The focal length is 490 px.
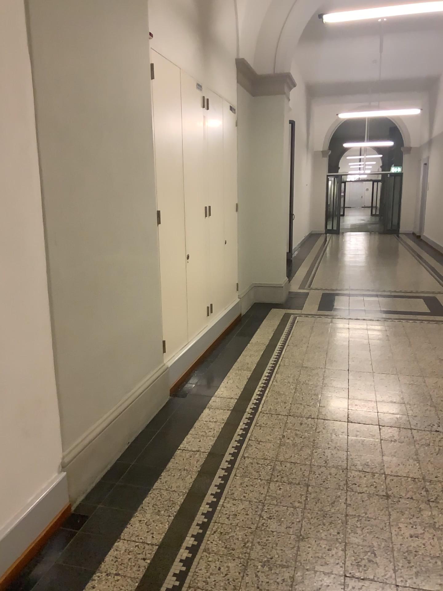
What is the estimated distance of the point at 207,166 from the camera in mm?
4684

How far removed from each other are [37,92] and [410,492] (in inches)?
103

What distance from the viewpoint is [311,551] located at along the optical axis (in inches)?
83.7

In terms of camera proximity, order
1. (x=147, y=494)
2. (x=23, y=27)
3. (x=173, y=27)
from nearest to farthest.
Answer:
(x=23, y=27), (x=147, y=494), (x=173, y=27)

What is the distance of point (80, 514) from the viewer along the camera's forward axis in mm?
2412

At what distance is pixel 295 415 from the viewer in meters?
3.42

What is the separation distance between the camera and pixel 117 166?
288 cm

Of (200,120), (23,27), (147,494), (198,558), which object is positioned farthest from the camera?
(200,120)

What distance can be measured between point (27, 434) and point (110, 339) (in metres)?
0.83

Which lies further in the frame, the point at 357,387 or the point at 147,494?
the point at 357,387

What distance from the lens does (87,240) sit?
2.57 m

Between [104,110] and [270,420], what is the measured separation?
222 cm

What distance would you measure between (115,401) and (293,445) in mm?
1120

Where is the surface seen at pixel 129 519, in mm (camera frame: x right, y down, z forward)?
(-439, 1106, 2355)

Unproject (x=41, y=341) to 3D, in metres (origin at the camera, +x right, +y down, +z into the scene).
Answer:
(-0.80, 0.23, 2.19)

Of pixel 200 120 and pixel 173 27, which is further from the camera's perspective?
pixel 200 120

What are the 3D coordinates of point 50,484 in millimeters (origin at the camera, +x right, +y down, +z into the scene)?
(-791, 911, 2283)

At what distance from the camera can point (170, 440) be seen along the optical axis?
3096 millimetres

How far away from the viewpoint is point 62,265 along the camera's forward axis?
2340 millimetres

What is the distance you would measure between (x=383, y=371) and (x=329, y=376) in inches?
18.4

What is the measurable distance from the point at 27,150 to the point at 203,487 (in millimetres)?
1869

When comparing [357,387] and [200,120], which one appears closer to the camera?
[357,387]

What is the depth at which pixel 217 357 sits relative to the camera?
467 cm
